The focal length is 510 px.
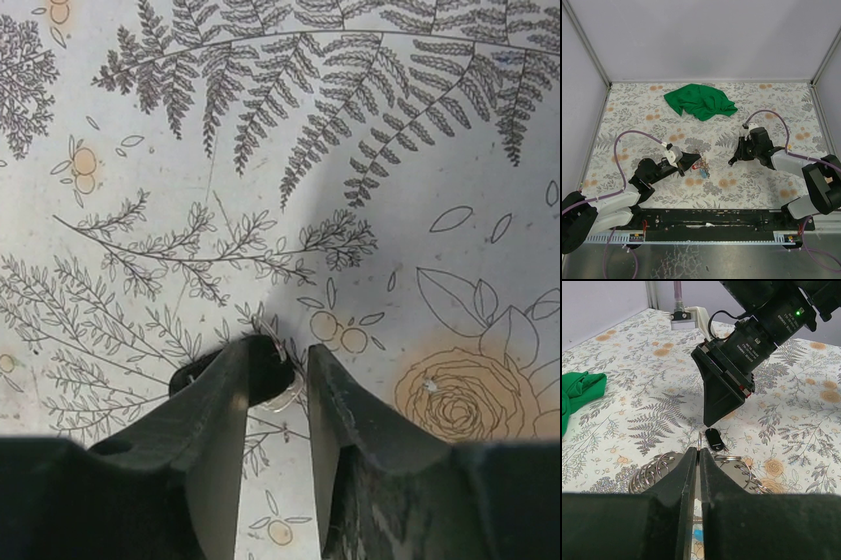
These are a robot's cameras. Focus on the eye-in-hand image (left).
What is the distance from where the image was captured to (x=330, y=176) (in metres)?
0.153

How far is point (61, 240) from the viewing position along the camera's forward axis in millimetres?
192

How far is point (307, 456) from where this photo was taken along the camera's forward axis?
0.550 ft

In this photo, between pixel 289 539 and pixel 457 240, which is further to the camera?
pixel 289 539

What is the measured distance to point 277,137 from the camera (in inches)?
6.21

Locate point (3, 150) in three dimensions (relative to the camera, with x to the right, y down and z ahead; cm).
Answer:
(-10.7, -5.0, 19.7)

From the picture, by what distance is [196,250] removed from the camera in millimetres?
172

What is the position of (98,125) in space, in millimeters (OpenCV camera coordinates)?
(-64, -54, 180)

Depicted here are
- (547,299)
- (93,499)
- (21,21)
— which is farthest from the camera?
(21,21)

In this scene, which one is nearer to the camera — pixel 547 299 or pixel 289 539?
pixel 547 299

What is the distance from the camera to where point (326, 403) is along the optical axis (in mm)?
103

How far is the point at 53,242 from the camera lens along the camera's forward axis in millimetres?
193

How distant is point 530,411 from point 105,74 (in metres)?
0.173

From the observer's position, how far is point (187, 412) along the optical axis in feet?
0.301

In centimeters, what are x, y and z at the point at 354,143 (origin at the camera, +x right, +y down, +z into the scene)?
(2.1, -4.0, 15.0)

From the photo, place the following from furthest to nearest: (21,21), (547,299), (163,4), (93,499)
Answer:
(21,21), (163,4), (547,299), (93,499)

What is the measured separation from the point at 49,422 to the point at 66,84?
132 mm

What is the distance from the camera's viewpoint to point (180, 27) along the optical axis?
0.539 feet

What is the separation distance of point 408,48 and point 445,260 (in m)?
0.059

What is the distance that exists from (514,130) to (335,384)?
0.084 metres

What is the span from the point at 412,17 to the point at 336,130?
0.036 meters

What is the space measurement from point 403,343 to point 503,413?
3.4cm

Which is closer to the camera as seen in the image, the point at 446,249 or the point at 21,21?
the point at 446,249
